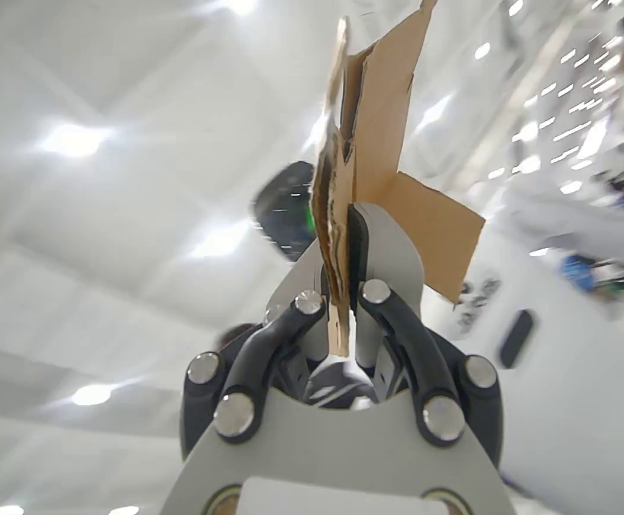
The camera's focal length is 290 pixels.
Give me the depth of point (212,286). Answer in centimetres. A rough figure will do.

457

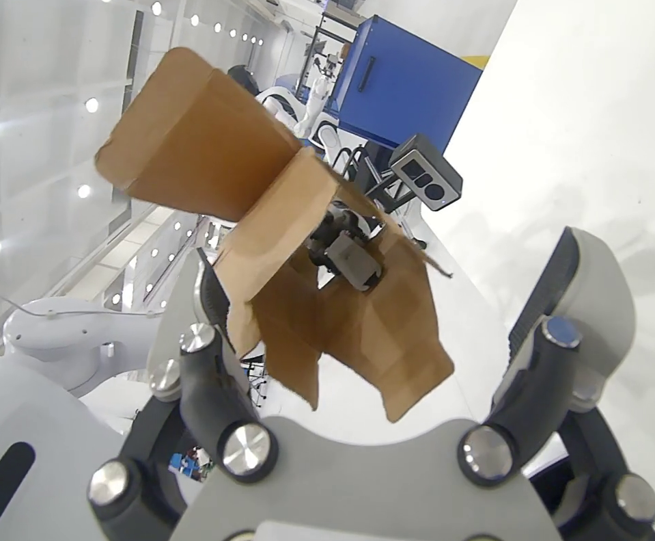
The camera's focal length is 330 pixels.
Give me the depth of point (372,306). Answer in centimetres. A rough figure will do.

20

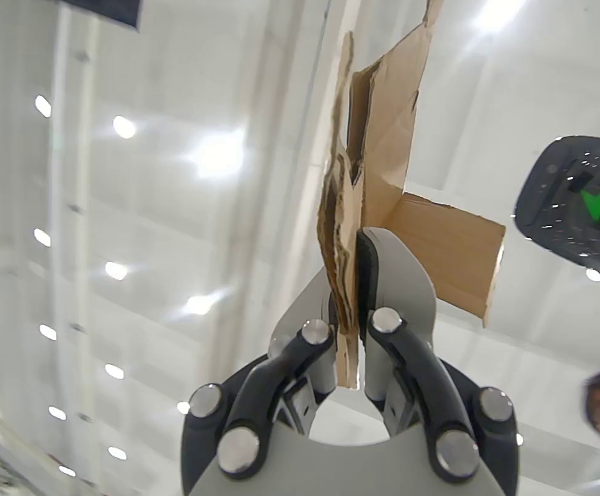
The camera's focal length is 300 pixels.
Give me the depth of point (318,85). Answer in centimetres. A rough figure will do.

341

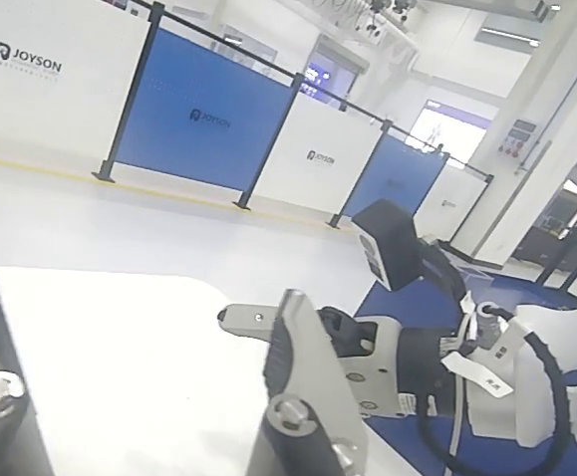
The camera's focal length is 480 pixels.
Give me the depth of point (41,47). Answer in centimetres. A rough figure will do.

264

